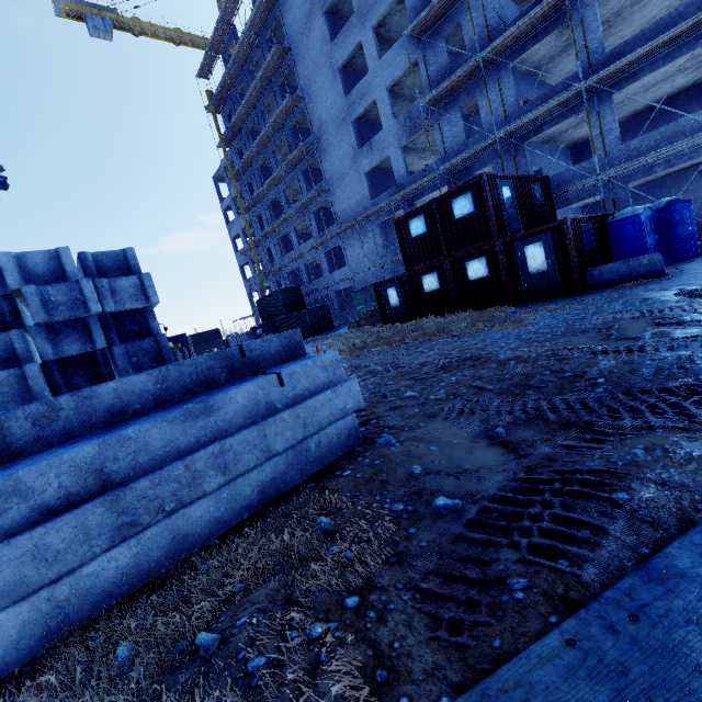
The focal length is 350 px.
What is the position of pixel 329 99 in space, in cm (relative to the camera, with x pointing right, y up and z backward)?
(-175, 2061, -2873)

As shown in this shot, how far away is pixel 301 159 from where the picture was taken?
3356cm

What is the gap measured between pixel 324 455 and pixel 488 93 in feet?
77.6

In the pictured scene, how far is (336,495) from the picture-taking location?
2.99 metres

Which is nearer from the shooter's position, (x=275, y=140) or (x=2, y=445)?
(x=2, y=445)

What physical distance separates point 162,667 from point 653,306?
9506 mm

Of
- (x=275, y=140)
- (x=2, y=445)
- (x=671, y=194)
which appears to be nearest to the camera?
(x=2, y=445)

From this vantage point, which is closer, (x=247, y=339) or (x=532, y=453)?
(x=532, y=453)

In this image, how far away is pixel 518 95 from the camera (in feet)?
65.6

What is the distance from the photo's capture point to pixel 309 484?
3512 millimetres

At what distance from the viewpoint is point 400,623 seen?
5.83 ft

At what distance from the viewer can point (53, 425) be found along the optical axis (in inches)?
113

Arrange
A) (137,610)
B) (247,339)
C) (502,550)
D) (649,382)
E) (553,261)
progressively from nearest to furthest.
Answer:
(502,550) → (137,610) → (649,382) → (553,261) → (247,339)

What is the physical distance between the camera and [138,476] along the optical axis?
271 centimetres

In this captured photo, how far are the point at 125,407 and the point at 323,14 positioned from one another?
35322mm

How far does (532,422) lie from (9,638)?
14.8ft

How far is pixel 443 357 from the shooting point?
7.84 m

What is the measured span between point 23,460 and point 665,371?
6.27 meters

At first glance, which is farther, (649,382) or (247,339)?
(247,339)

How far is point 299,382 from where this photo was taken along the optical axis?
3.81 metres

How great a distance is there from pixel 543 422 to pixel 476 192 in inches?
491

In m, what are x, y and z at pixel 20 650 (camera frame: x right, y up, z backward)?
(-2.05, -1.86, -2.17)

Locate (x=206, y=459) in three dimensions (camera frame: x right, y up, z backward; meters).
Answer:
(-1.24, -0.93, -3.03)
